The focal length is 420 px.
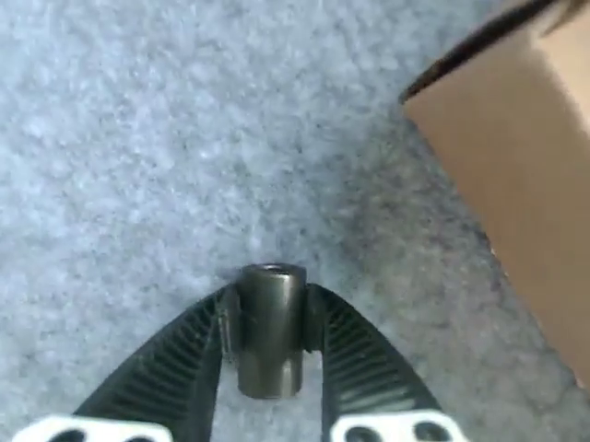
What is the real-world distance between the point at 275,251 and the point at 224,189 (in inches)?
1.06

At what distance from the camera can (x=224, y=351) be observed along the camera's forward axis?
0.373 feet

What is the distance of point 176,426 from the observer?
0.08m

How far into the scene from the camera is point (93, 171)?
0.452 feet

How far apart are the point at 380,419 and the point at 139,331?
0.09 m

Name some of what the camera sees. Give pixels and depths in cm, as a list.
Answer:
- dark sleeve [269,327]: 11.7 cm

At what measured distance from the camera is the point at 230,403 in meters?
0.14

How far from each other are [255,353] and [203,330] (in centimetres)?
2.1

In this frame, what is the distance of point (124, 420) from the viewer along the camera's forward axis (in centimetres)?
7.8

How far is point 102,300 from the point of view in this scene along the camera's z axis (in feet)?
0.46

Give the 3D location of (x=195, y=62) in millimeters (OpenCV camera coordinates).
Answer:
(-30, -49, 136)

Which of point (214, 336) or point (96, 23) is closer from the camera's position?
point (214, 336)

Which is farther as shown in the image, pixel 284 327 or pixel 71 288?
pixel 71 288

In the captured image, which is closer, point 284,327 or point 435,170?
point 284,327

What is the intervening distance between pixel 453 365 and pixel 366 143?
82 millimetres

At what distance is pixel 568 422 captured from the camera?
14.8cm

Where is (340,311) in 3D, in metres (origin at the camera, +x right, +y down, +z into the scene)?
(0.013, 0.026, 0.110)

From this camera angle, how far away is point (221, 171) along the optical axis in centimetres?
13.9
